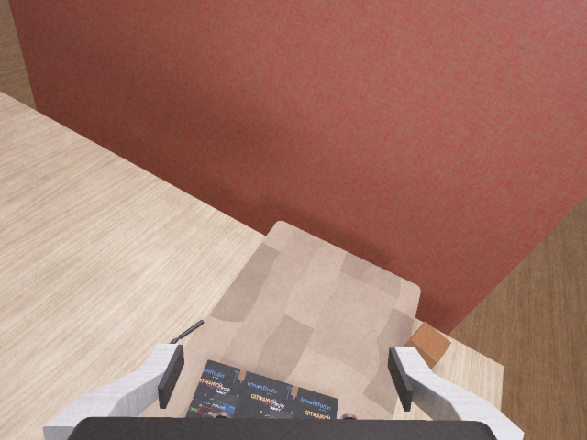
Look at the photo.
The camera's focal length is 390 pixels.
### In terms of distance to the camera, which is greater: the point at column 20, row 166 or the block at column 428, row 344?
the point at column 20, row 166

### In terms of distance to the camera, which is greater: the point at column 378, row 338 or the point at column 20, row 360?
the point at column 378, row 338

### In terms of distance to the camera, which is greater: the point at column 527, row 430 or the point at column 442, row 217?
the point at column 527, row 430

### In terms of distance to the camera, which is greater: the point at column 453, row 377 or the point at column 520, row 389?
the point at column 520, row 389

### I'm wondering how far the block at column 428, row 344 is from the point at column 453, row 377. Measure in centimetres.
6.4 cm

